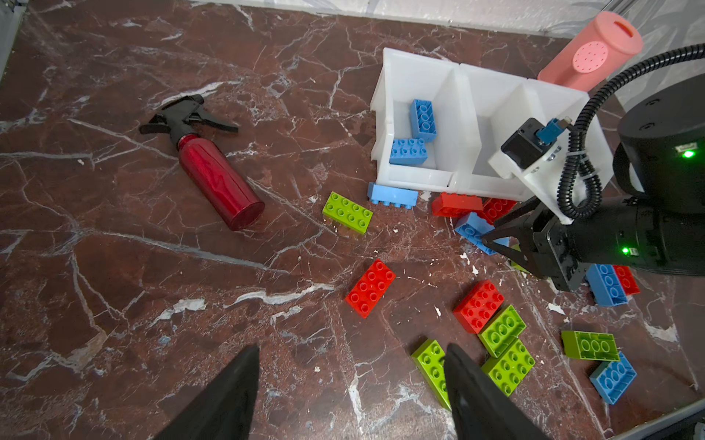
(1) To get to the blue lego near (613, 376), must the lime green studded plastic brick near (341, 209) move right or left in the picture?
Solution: Right
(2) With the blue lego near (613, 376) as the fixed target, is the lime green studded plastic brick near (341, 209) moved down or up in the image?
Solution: Down
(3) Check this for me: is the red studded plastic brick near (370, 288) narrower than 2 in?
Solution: Yes
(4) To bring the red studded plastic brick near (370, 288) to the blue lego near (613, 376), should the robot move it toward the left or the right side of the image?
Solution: Right
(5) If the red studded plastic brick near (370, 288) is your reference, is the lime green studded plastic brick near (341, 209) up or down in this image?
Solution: Up
